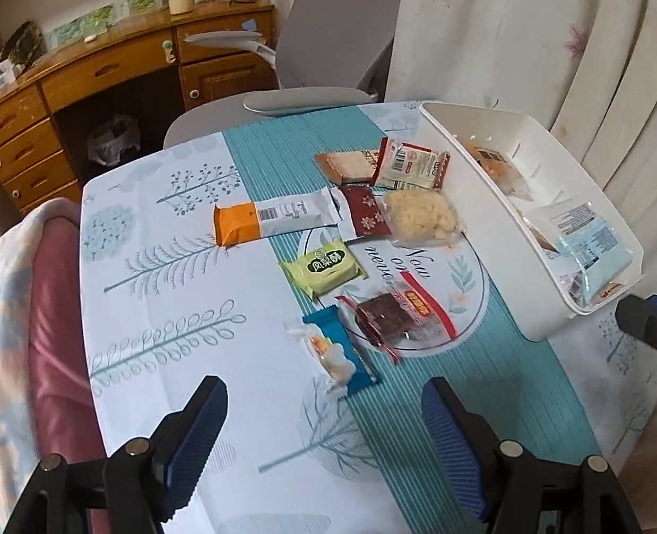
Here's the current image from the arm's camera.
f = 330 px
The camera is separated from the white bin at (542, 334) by 0.273 m.
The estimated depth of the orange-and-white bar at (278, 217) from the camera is 0.328 m.
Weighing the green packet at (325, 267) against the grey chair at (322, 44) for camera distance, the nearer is the green packet.
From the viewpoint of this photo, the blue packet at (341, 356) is 0.245 m away.
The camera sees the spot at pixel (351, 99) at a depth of 0.525 m.
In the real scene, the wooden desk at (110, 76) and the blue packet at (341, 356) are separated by 1.170 m, point to point.
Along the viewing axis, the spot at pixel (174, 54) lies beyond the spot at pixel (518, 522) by 0.812 m.
